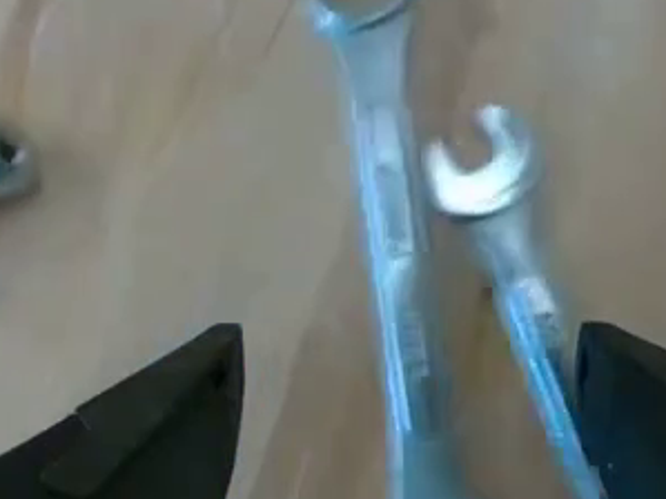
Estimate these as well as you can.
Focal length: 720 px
Q: Determine whether point (266,94) is located at a distance greater than 3in from the camera. Reply YES or NO.
A: YES.
Q: How far is point (199,226) from where the picture was taken? I need it in inches. Roughly is fine.
A: The depth is 6in.
Q: What's the depth of point (297,219) in this frame? I need it in inches. Roughly is fine.
A: Around 6in.
Q: How far is point (297,219) from point (266,94)? I need it in inches. Roughly is fine.
A: Close to 1in.
Q: What is the depth value of point (312,319)? I need it in inches. Roughly is fine.
A: I'd say 6in.
Q: Give the depth of point (529,284) relative to the camera. I need it in inches. Roughly is fine.
A: Its depth is about 5in.
